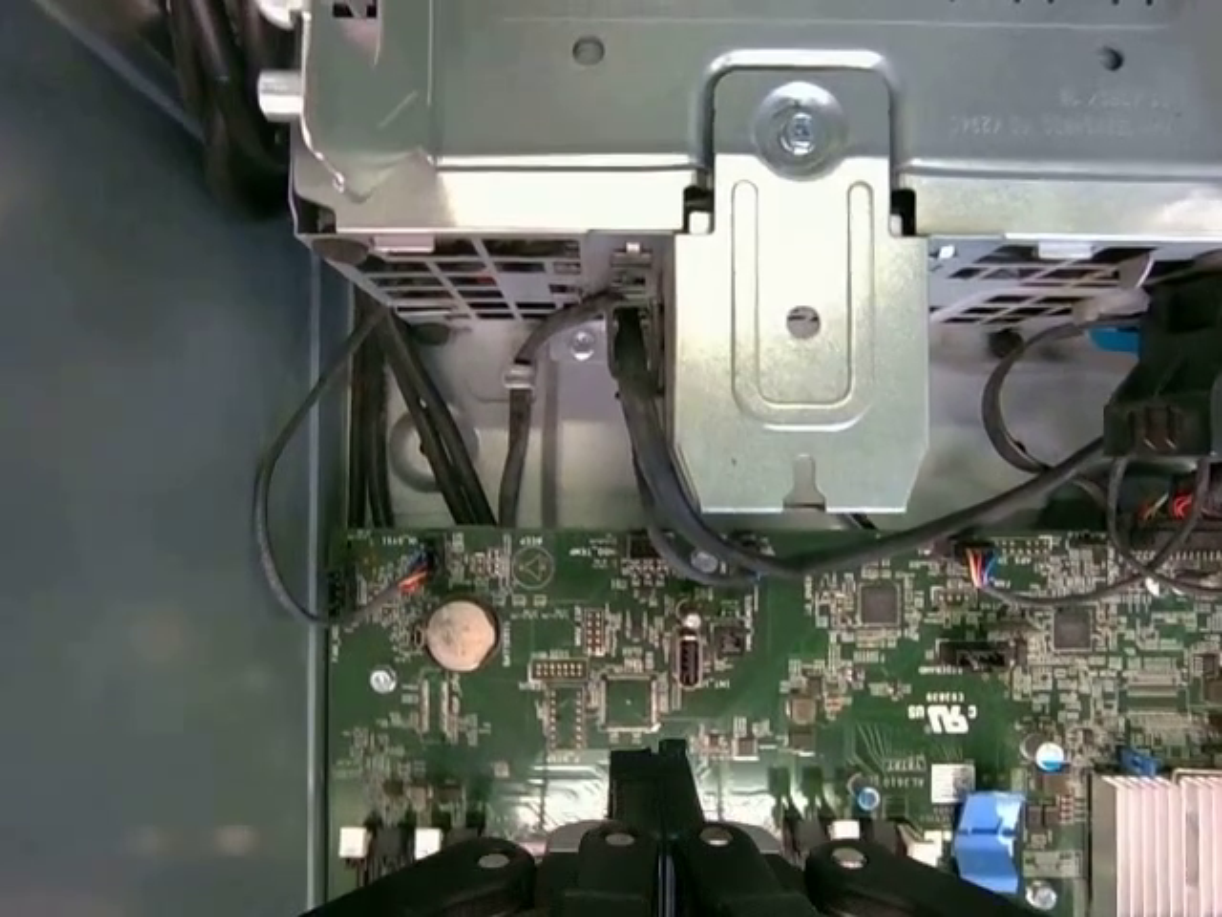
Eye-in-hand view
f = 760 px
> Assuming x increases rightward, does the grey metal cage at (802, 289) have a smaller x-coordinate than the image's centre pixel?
no
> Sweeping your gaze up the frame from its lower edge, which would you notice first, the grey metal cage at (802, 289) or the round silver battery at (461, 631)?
the round silver battery
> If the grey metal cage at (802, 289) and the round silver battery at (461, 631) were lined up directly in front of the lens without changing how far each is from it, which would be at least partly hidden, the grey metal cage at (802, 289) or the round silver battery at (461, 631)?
the round silver battery
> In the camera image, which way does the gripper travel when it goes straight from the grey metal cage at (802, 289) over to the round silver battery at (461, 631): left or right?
left
